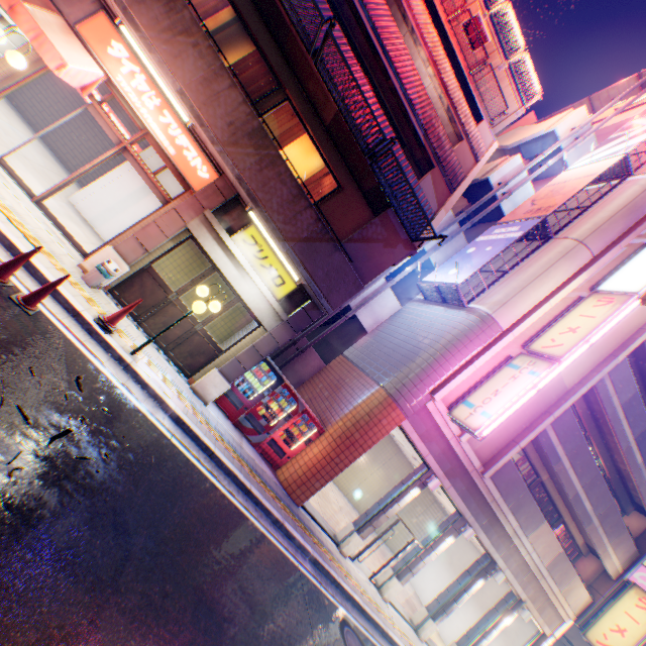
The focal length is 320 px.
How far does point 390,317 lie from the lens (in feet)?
50.8

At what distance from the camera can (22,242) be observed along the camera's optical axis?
6195 millimetres

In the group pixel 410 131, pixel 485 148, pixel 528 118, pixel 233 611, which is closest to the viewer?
pixel 233 611

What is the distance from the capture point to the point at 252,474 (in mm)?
8695

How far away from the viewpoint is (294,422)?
1127cm

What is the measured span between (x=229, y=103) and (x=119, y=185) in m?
5.72

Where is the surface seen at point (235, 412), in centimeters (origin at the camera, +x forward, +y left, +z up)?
(991, 268, -274)

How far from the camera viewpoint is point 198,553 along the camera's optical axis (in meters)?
5.11

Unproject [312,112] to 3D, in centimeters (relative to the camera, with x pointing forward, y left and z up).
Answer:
(891, 29, 580)

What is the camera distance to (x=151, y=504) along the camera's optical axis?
4934 millimetres

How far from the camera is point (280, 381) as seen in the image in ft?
33.2

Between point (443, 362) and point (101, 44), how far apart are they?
12368 millimetres

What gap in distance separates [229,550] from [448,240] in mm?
14506

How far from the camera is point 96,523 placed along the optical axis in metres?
3.89

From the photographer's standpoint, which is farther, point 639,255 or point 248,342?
point 639,255

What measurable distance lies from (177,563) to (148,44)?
9495 mm

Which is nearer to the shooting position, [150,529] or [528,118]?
[150,529]

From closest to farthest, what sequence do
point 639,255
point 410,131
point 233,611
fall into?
point 233,611, point 410,131, point 639,255

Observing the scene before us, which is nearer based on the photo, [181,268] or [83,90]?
[83,90]

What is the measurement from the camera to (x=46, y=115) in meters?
12.1

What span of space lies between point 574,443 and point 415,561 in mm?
7829

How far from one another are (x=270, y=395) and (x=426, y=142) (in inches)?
383

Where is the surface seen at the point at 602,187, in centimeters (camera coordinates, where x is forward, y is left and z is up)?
(1381, -1193, 581)
